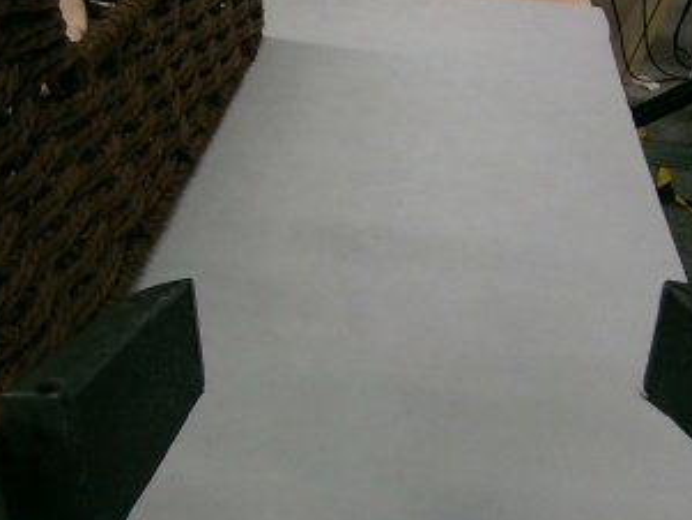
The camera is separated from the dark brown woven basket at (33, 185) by 5 in.
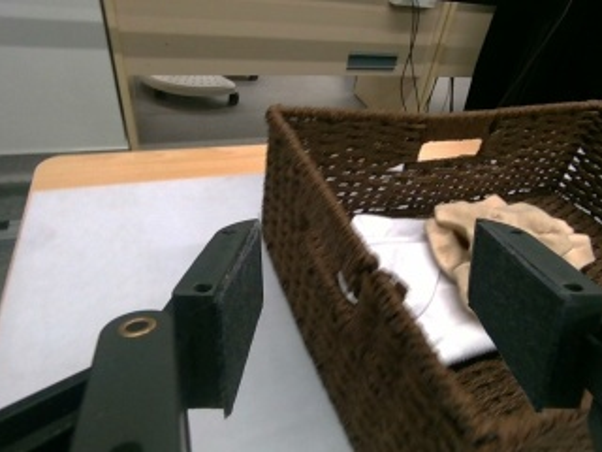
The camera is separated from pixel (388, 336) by 7 in.
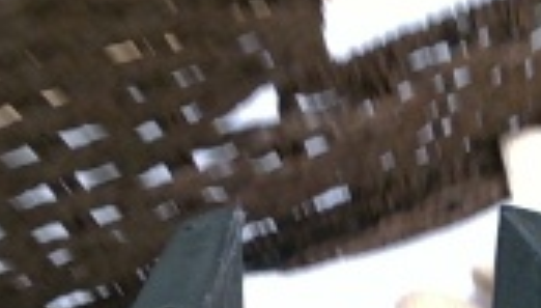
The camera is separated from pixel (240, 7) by 6 in.
